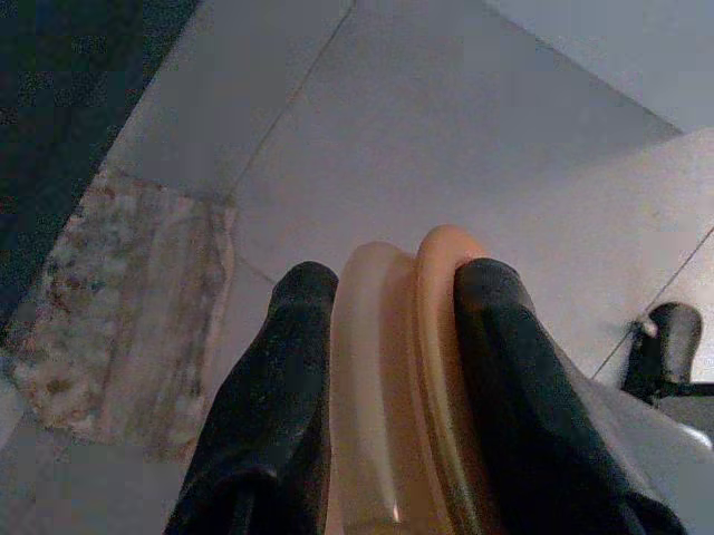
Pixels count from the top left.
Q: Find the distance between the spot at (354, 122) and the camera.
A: Somewhere near 0.661 m.
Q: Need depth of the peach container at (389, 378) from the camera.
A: It's about 0.071 m away.
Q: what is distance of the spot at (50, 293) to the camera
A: Somewhere near 0.702 m.
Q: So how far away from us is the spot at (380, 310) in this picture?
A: Maybe 0.080 m.
